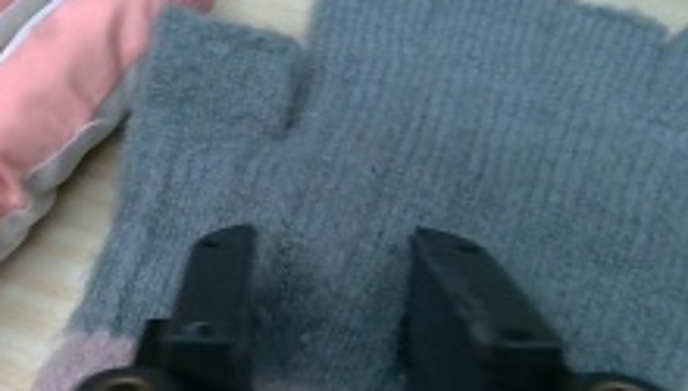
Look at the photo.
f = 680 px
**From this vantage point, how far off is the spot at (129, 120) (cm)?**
Roughly 12.0 centimetres from the viewpoint.

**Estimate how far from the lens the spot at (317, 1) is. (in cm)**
It's roughly 15.1 centimetres from the lens.

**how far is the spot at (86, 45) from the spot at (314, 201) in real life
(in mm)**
roughly 51 millimetres

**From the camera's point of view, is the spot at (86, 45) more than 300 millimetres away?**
nope

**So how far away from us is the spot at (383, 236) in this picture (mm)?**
The camera is 111 millimetres from the spot at (383, 236).

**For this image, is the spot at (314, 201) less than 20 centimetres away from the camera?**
yep

